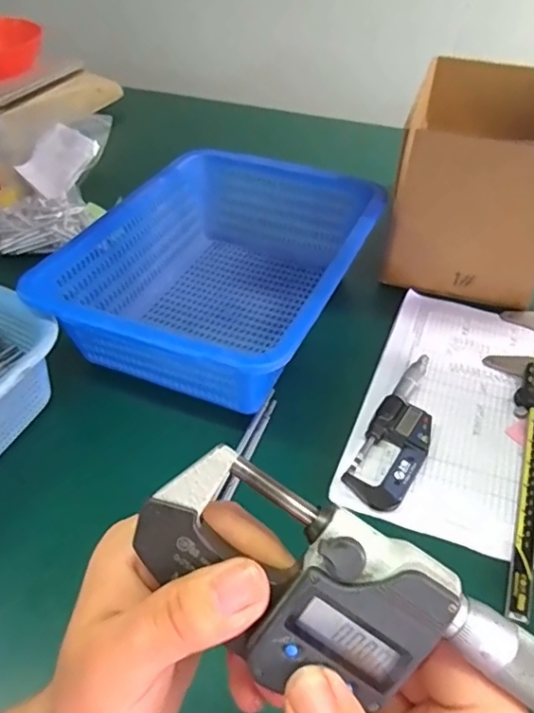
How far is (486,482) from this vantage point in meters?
0.487

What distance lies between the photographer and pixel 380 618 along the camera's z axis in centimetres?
16.3

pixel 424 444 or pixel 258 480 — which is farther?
pixel 424 444

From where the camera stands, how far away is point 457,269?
64.9 cm

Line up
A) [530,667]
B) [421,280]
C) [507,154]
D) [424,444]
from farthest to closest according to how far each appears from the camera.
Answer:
[421,280] > [507,154] > [424,444] > [530,667]

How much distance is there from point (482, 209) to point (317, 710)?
56.1 centimetres

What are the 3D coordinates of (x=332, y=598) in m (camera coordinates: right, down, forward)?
(0.019, 0.070, 0.164)

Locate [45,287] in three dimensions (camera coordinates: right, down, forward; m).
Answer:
(-0.210, -0.065, 0.537)

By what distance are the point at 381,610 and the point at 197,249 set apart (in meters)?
0.628

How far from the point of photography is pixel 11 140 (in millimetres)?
822

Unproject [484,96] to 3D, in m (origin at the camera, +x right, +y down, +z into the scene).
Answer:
(0.285, -0.341, 0.742)

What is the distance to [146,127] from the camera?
110.7cm

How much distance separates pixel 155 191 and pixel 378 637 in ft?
1.944

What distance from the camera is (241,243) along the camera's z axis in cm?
74.3

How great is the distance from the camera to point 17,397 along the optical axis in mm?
498

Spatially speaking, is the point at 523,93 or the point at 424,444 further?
the point at 523,93

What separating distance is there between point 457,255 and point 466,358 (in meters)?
0.124

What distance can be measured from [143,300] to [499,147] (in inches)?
16.18

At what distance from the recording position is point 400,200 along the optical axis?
627mm

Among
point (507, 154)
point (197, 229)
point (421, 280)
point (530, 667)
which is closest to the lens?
point (530, 667)

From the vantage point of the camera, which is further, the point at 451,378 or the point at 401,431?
the point at 451,378

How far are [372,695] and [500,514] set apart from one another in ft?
1.110

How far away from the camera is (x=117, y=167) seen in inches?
43.98
